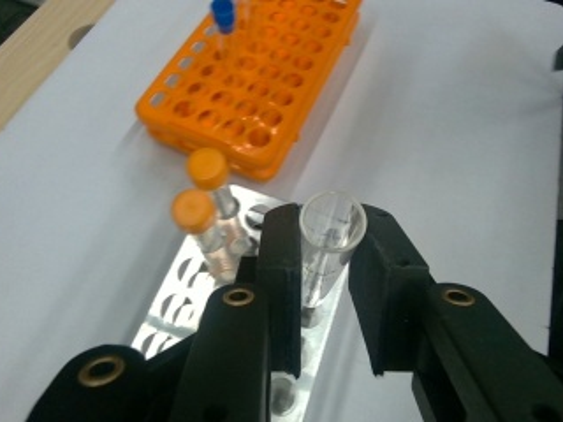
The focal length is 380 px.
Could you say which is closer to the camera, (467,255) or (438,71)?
(467,255)

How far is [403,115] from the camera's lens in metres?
0.374

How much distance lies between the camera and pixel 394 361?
3.17 inches

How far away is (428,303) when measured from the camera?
7.0 cm

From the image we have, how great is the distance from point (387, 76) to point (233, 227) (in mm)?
258

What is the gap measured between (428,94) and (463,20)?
126 millimetres

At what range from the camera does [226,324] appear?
65mm

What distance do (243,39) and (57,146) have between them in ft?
0.643

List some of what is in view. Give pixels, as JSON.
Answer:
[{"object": "clear glass test tube", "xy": [331, 231]}]

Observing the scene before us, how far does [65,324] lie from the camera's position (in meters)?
0.285

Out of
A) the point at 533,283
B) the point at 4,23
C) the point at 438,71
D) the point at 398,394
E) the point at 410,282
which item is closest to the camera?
the point at 410,282

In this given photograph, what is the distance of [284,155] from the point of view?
32.9 cm

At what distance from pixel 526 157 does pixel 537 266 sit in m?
0.109

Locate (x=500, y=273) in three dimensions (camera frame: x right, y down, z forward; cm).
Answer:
(18.0, 5.2, 30.9)

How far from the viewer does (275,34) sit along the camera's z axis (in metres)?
0.356

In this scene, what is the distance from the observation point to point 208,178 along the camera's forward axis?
0.195 m

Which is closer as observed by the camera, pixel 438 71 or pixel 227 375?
pixel 227 375

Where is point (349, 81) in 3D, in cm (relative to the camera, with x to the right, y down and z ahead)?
(7.0, -13.3, 39.1)
